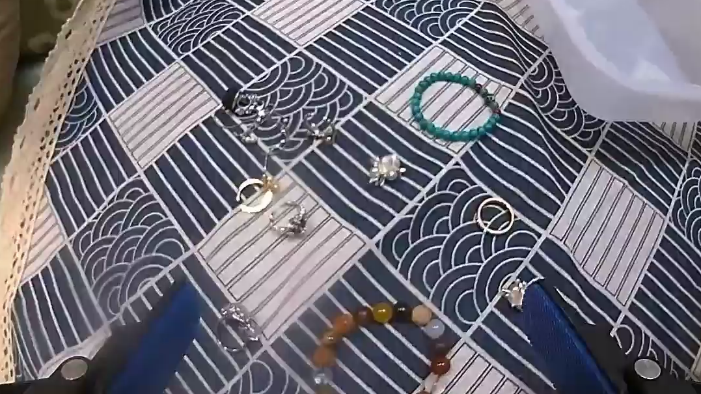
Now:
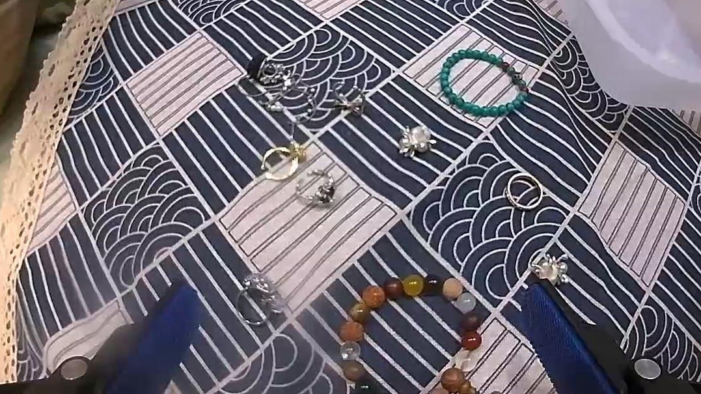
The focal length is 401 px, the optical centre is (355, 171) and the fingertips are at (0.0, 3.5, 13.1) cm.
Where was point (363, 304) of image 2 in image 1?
[334, 331]
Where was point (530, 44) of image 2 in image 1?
[504, 63]
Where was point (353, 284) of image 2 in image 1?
[324, 312]
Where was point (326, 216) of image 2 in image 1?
[298, 246]
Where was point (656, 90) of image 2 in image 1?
[631, 105]
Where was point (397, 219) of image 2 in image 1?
[366, 249]
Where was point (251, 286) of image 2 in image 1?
[228, 315]
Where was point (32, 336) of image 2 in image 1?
[28, 362]
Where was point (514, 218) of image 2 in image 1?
[484, 243]
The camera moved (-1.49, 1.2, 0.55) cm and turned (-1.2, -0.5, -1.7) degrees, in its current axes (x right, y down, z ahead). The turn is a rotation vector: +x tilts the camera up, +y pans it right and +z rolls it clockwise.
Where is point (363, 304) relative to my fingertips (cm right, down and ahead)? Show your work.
Same point in image 1: (334, 331)
Lens distortion: small
Without the rotation = (334, 331) rotated by (1.2, 0.5, 1.7) degrees = (333, 321)
Parallax in x = 333 - 363 = -30 px
Pixels from centre = 333 - 355 = -22 px
Depth = (focal length · move right - pixels from centre · move ahead) / parallax = (401 · (-1.49) - (-22) · 0.55) / (-30) = (-597.49 - (-12.1)) / (-30) = -585.39 / (-30) = 19.5 cm
Right of the camera ≈ 0.4 cm
Down from the camera ≈ 6.7 cm
From the fingertips = (right, down, depth) - fingertips = (0.4, 6.7, 19.5) - (0.0, 3.5, 13.1) = (0.4, 3.2, 6.4) cm
Is that point where the fingertips would close? no
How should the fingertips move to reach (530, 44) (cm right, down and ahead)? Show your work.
Same point in image 1: (504, 63)
Lens distortion: too large to triangulate
Estimated depth ≈ 26.9 cm
Right of the camera ≈ 13.1 cm
Down from the camera ≈ -9.5 cm
From the fingertips = (right, down, depth) - fingertips = (13.1, -9.5, 26.9) - (0.0, 3.5, 13.1) = (13.1, -13.0, 13.8) cm
Is that point where the fingertips would close? no
